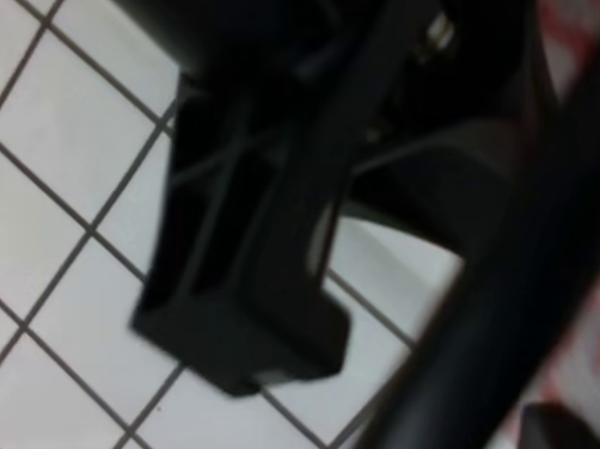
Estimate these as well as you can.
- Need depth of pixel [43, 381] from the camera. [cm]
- Pixel [43, 381] sits about 21.5 cm away.
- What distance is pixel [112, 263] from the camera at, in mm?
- It's 209 mm away.
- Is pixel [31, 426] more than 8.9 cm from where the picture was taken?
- yes
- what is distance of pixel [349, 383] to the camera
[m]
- 0.187 m or so.
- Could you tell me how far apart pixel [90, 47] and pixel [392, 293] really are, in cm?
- That's roughly 11.1 cm.
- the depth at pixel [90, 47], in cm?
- I'd say 21.1 cm.
